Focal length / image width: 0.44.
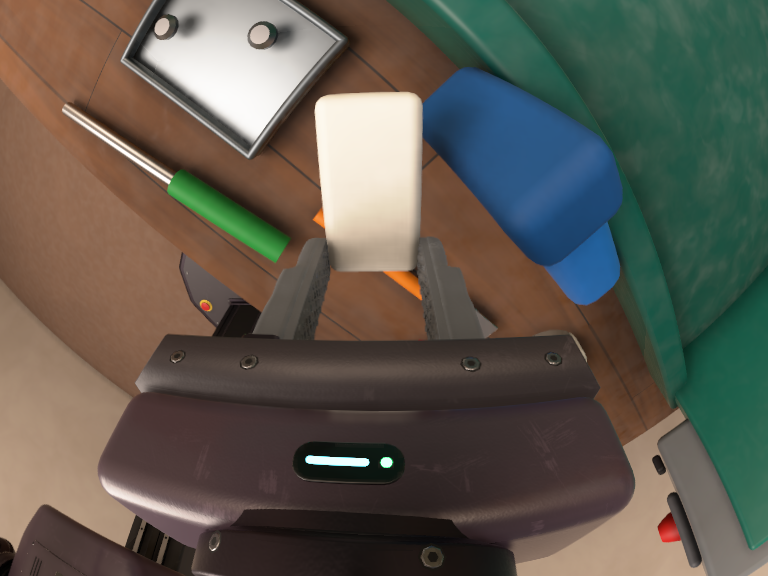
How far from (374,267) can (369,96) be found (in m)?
0.08

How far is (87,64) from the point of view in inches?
7.76

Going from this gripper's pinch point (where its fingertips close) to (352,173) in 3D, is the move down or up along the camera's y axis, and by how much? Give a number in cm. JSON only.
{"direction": "up", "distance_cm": 3.2}

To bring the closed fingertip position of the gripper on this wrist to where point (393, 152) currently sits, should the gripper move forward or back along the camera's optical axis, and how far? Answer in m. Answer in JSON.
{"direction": "back", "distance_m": 0.033}

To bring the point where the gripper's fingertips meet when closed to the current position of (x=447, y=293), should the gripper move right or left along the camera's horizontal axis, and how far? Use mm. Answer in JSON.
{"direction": "right", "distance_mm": 27}

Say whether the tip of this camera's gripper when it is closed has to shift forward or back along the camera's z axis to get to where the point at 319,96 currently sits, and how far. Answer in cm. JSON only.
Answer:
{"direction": "forward", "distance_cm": 8.3}

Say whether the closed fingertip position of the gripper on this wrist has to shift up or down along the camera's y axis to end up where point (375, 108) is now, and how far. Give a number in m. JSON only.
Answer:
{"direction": "up", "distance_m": 0.055}

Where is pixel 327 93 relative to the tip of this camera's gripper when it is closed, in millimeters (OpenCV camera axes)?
(-42, -146, 81)

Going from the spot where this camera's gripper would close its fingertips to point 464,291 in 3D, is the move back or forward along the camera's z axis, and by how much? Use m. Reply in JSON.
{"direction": "back", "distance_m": 0.045}

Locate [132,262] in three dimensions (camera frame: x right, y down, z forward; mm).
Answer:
(-1143, -116, 1221)

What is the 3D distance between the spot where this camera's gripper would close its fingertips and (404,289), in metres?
0.19

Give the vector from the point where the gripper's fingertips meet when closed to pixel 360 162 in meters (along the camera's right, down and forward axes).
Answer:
(-0.005, -0.036, -0.030)

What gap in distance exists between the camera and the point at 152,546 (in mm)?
368

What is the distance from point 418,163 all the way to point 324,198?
1.73 inches

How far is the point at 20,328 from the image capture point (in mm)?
1301

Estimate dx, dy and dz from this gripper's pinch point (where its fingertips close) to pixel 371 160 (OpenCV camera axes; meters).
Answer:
(0.000, -0.037, -0.031)

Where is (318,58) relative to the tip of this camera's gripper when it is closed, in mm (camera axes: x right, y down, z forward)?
(-47, -167, 58)

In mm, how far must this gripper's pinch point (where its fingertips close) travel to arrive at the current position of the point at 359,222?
21

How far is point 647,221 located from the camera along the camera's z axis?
25.7 cm

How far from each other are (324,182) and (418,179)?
0.133ft
